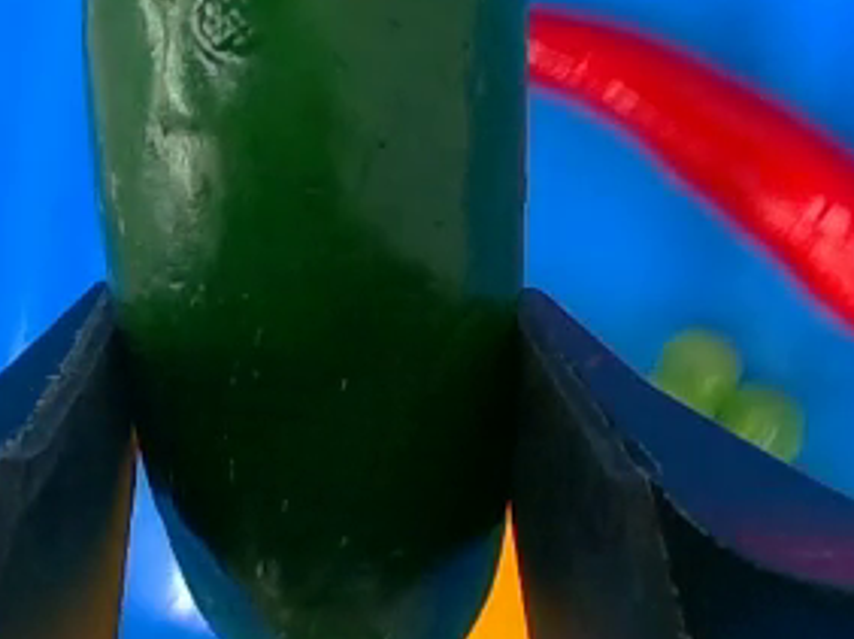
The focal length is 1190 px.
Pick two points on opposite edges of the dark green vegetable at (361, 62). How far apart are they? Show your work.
True size ≈ 4.4 cm
Edges: (89, 58), (522, 65)
Size in pixels = √((522 − 89)² + (65 − 58)²) = 433 px
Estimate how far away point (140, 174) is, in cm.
11.8
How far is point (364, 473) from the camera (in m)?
0.121
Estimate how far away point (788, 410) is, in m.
0.270
